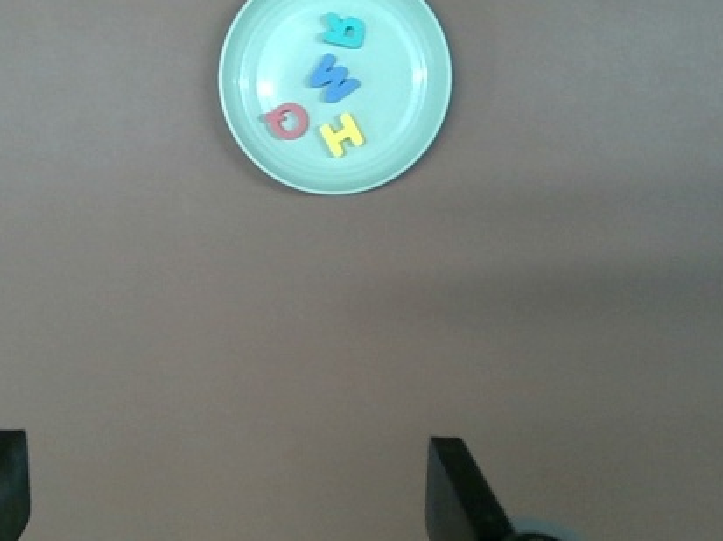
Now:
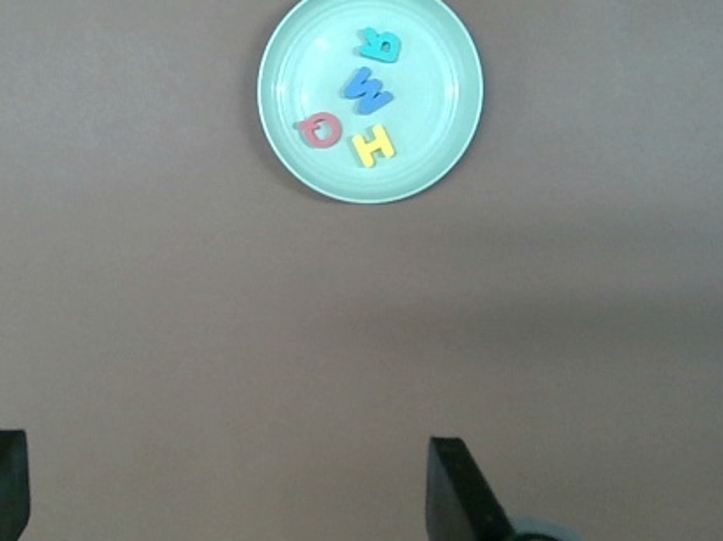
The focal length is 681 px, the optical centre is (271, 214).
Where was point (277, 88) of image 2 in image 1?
[240, 80]
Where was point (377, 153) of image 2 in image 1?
[346, 142]
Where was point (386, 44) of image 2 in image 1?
[349, 29]
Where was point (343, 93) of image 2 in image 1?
[309, 82]
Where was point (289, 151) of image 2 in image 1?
[256, 145]
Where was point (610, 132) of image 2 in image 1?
[585, 108]
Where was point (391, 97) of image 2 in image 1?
[357, 83]
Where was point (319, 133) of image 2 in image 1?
[286, 125]
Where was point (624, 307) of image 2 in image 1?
[607, 287]
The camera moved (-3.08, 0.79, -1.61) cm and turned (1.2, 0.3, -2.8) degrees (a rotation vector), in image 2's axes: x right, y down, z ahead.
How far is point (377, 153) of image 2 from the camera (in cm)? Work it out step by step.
Match in image 1: (346, 142)
Lens distortion: small
Without the rotation = (346, 142) rotated by (-1.2, -0.3, 2.8) degrees = (345, 160)
Disparity in x = 345 - 377 = -32 px
Pixels from centre = 345 - 271 = 74 px
Depth = (focal length * move right - pixels from centre * move ahead) / disparity = (681 * (-3.08) - 74 * (-1.61)) / (-32) = (-2097.48 - (-119.14)) / (-32) = -1978.34 / (-32) = 61.8 cm
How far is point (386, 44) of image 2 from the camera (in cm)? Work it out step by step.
Match in image 1: (349, 29)
Lens distortion: small
Without the rotation = (349, 29) rotated by (-1.2, -0.3, 2.8) degrees = (354, 48)
Disparity in x = 354 - 386 = -32 px
Pixels from centre = 354 - 271 = 83 px
Depth = (focal length * move right - pixels from centre * move ahead) / disparity = (681 * (-3.08) - 83 * (-1.61)) / (-32) = (-2097.48 - (-133.63)) / (-32) = -1963.85 / (-32) = 61.4 cm
